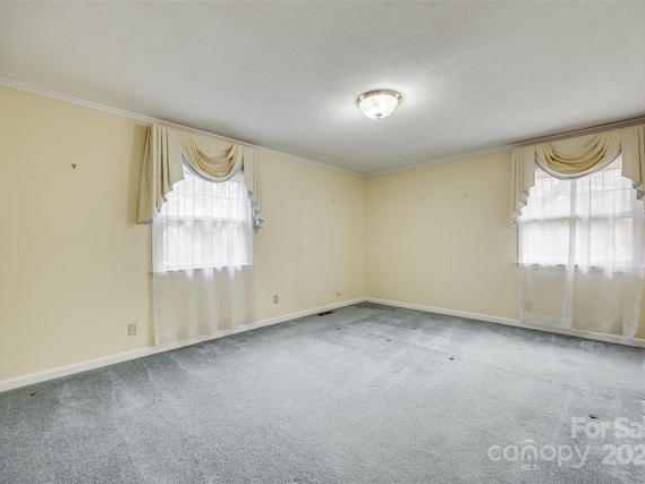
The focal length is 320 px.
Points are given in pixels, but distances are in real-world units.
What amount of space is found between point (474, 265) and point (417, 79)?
3.03m

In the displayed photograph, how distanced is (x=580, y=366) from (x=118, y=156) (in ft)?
15.9

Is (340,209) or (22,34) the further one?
(340,209)

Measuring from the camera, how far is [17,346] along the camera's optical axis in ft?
8.50

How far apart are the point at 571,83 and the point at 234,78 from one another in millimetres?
2761

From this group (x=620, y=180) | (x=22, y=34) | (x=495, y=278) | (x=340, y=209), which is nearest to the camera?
(x=22, y=34)

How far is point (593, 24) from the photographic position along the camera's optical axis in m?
1.90

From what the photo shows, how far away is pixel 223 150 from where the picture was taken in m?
3.85

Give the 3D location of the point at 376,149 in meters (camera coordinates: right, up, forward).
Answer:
(0.76, 1.29, 4.38)

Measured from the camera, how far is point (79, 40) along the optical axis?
6.74 feet

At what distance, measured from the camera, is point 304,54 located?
2.22 meters

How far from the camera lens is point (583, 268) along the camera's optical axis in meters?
3.69

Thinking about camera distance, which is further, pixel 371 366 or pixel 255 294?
pixel 255 294

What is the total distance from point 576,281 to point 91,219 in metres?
5.29

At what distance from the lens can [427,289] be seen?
5121mm

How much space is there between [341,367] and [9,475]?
219cm

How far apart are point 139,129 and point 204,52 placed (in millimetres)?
1535

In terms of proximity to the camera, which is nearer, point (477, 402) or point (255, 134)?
point (477, 402)

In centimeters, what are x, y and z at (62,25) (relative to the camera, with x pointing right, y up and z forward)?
(-157, 131, 193)

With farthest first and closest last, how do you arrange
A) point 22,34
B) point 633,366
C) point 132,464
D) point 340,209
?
point 340,209
point 633,366
point 22,34
point 132,464

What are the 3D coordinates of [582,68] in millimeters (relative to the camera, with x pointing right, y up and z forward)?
(1963, 1311, 2370)

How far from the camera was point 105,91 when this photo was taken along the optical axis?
2736 mm

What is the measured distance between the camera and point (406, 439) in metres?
1.87
